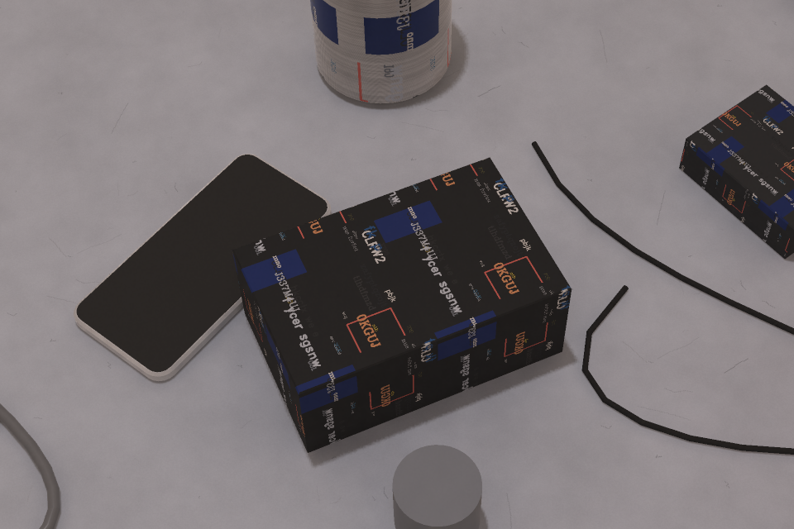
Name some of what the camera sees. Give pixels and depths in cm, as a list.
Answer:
- cylinder (437,490): 69.4 cm
- phone (193,268): 81.1 cm

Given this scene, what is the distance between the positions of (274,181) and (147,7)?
0.18 meters

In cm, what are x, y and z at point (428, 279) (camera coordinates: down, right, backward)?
(0.8, 1.7, -73.5)

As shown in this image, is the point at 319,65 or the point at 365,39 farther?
the point at 319,65

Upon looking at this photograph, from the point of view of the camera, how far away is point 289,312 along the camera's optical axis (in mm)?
725

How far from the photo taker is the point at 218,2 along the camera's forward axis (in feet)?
3.11

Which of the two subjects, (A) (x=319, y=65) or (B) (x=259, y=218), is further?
(A) (x=319, y=65)

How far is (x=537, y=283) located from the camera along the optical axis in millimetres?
732

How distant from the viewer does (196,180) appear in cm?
85.9

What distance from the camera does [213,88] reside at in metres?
0.90

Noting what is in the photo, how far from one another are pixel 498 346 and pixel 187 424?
175mm

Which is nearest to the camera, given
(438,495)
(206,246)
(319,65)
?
(438,495)

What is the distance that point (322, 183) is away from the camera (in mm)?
855

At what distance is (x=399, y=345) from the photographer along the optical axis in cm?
71.2

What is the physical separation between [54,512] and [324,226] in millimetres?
207

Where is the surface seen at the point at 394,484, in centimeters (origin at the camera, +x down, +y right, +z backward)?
(11.0, -0.1, -69.6)

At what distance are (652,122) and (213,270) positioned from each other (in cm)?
29.2

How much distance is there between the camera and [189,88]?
902 mm
